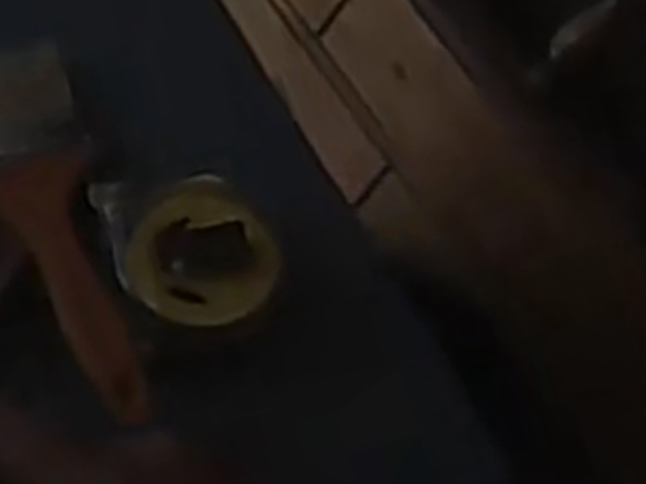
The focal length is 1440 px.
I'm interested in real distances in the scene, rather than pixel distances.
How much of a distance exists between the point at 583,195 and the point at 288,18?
24.9 centimetres

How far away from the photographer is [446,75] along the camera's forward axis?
2.879ft

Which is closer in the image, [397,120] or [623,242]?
[623,242]

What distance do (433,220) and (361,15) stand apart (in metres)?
0.141

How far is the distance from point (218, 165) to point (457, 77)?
353mm

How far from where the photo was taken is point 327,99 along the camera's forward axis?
930mm

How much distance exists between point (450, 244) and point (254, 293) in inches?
14.44

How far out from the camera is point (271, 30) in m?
0.955

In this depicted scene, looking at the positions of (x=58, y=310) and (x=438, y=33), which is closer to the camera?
(x=58, y=310)

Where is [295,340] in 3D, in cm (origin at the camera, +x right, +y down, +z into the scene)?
(-1.0, 3.5, 51.2)

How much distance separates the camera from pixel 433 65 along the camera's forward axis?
2.900 ft

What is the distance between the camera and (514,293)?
2.731 feet

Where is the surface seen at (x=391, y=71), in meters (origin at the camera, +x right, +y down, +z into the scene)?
(0.041, -0.105, 0.903)

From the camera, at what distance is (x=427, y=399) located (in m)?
0.513

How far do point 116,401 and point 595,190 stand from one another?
0.402m

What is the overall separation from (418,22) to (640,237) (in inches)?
7.95

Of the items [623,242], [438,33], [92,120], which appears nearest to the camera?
[92,120]

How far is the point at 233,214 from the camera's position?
0.529 meters

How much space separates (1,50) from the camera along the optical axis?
0.575m

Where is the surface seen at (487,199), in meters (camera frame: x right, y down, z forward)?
(0.095, -0.024, 0.854)

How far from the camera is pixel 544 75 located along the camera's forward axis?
0.850 m

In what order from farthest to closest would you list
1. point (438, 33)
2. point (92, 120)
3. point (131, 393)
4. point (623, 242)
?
1. point (438, 33)
2. point (623, 242)
3. point (92, 120)
4. point (131, 393)
